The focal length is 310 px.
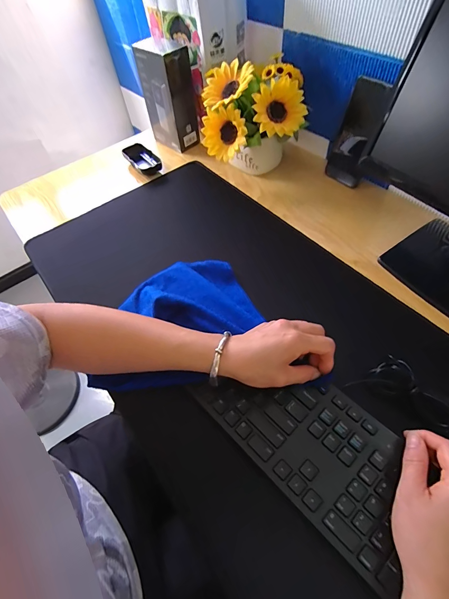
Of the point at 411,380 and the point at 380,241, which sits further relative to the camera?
the point at 380,241

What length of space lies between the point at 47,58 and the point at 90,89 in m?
0.161

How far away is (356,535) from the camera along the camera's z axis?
10.86 inches

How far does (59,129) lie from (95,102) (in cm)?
19.0

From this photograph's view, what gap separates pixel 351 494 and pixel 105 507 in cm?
31.7

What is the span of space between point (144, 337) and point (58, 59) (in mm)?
1421

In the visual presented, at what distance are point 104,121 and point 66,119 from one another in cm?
15.4

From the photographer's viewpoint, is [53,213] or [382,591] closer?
[382,591]

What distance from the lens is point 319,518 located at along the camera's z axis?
0.287m

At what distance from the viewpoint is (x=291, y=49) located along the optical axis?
2.029ft

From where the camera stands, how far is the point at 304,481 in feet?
1.000

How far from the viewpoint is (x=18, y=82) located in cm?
125.6

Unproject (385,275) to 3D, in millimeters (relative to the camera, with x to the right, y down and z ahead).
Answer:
(249, -34, 478)

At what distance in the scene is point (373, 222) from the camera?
0.556 m

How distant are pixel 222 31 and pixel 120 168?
1.181 ft

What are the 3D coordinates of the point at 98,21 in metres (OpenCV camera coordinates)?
(-0.448, -0.980, 1.152)

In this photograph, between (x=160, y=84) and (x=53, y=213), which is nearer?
(x=160, y=84)

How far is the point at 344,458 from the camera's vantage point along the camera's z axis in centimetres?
31.2

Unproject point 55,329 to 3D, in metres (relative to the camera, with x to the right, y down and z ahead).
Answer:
(-0.178, 0.033, 0.322)

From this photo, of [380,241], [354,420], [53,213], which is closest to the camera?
[354,420]

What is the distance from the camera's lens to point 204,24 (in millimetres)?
587

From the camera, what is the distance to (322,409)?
1.123 feet

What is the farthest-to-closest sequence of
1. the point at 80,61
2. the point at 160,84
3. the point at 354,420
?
the point at 80,61 > the point at 160,84 > the point at 354,420
